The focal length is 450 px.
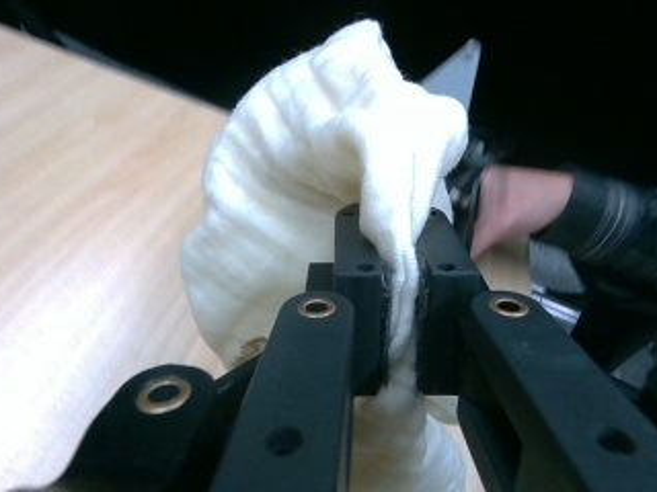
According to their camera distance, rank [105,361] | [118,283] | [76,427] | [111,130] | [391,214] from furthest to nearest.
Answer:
[111,130], [118,283], [105,361], [76,427], [391,214]

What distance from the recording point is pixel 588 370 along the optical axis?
58 millimetres

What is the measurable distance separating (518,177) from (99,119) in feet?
1.171

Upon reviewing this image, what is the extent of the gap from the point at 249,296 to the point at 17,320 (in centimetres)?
20.6

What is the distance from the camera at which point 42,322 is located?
0.271m

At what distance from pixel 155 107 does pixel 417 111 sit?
390mm

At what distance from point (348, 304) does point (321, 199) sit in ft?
0.173

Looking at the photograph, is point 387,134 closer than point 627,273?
Yes

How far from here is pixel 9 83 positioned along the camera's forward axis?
405mm

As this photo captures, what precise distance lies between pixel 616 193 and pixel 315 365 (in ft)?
1.202

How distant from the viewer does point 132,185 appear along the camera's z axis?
35.9 centimetres

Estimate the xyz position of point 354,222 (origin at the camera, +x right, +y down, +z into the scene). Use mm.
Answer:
(6, -5, 103)

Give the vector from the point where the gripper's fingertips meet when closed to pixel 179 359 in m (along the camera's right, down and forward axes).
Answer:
(-0.106, 0.067, 0.163)

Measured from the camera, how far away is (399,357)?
0.089m

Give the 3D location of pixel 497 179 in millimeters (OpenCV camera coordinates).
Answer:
(128, -50, 328)

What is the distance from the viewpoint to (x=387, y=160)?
9.3cm

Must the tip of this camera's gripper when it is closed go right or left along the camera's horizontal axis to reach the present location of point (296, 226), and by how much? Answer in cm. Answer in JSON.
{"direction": "left", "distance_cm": 2.5}

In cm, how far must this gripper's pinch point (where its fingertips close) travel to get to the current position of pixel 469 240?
20.7

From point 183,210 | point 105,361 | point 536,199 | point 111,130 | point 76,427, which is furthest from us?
point 111,130

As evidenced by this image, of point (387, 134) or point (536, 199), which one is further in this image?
point (536, 199)

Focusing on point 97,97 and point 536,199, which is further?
point 97,97

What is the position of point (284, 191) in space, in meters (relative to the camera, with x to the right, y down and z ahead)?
(-0.012, -0.015, 0.127)

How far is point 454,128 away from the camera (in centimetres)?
10.7

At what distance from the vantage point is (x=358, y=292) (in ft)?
0.269

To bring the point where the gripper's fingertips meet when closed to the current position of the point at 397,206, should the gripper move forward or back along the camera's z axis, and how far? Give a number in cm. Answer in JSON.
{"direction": "back", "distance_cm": 2.0}

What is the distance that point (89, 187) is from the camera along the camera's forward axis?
1.140 feet

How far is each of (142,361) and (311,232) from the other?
191 millimetres
